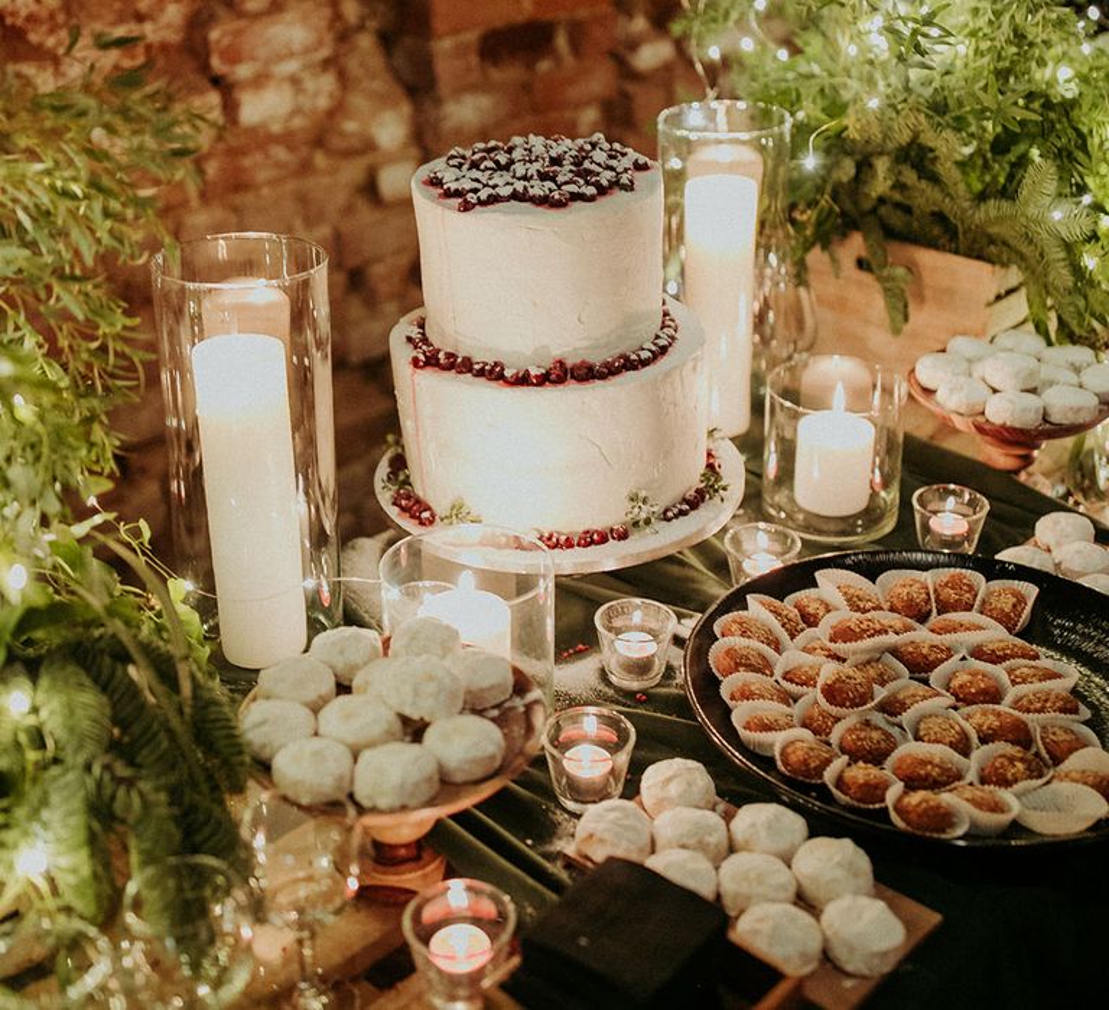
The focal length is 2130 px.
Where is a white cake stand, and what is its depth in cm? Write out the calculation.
Pixel: (637, 540)
Edges: (392, 520), (732, 514)
Apparent size = sqrt((732 - 392)^2 + (520 - 514)^2) = 340 px
True size: about 24.2 cm
Depth = focal length * true size / apparent size = 2130 * 24.2 / 340 = 151.6 cm
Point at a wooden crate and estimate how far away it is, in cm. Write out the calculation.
Pixel: (929, 302)
Edges: (816, 305), (1021, 299)
Apparent size = sqrt((1021 - 816)^2 + (305 - 299)^2) = 205 px
True size: about 18.1 cm
Depth = focal length * true size / apparent size = 2130 * 18.1 / 205 = 188.1 cm
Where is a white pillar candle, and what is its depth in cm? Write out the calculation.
Pixel: (250, 495)
Edges: (236, 334), (264, 665)
Apparent size = sqrt((264 - 236)^2 + (665 - 334)^2) = 332 px
True size: about 21.6 cm
Depth = focal length * true size / apparent size = 2130 * 21.6 / 332 = 138.6 cm
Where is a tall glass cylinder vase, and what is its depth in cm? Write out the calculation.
Pixel: (251, 436)
Edges: (234, 237), (264, 665)
Apparent size = sqrt((264 - 234)^2 + (665 - 237)^2) = 429 px
True size: about 28.2 cm
Depth = focal length * true size / apparent size = 2130 * 28.2 / 429 = 140.0 cm
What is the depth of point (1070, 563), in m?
1.473
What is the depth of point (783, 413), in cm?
157.5
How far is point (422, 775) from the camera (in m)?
1.133
